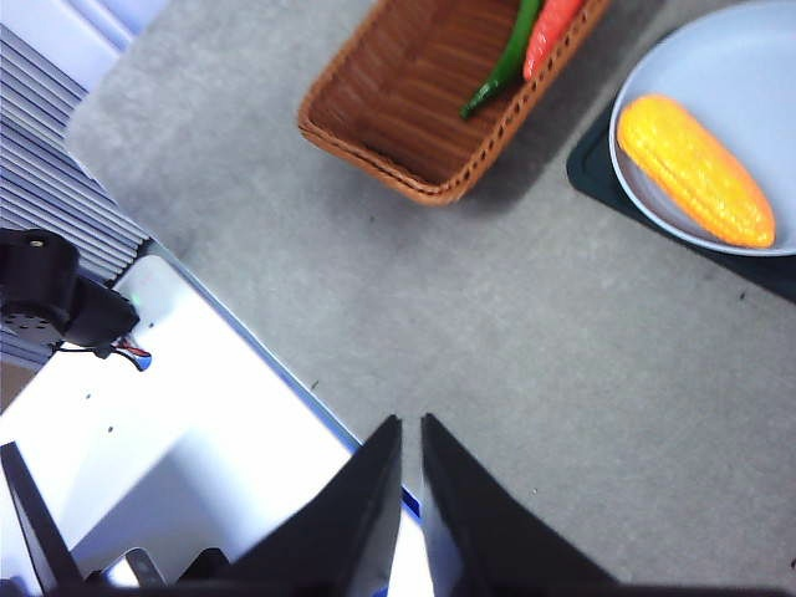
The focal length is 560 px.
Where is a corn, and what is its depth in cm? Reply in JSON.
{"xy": [697, 171], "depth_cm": 37.4}
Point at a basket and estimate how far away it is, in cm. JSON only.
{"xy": [398, 112], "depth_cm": 53.8}
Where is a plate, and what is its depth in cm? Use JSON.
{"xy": [734, 50], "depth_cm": 42.9}
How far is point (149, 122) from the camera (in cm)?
68.6
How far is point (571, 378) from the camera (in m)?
0.404
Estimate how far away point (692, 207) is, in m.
0.382
